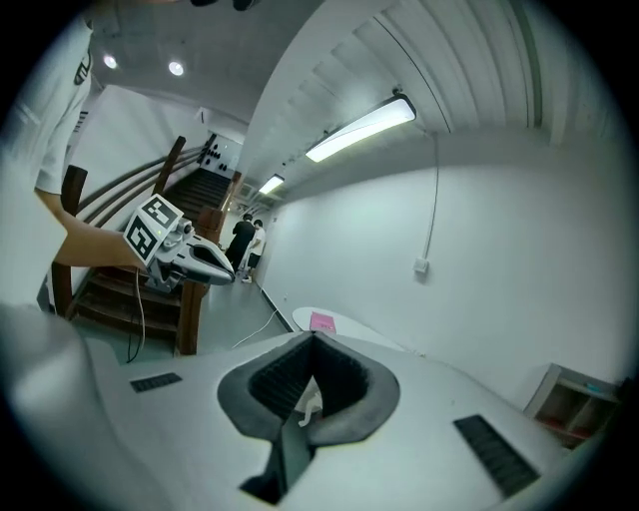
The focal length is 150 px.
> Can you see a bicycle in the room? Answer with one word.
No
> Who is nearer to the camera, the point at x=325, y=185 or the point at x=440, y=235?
Of the point at x=325, y=185 and the point at x=440, y=235, the lower depth value goes to the point at x=440, y=235.
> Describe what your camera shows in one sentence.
A fisheye view of a white-walled room shows a dark gripper over a white surface, with a person holding another gripper device on the left, a staircase behind, and two people standing in the background.
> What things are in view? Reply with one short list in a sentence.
I can see a dark gripper, a white surface, a pink item, a handheld gripper with black-and-white markers, a staircase, ceiling lights, a shelf unit and some people.
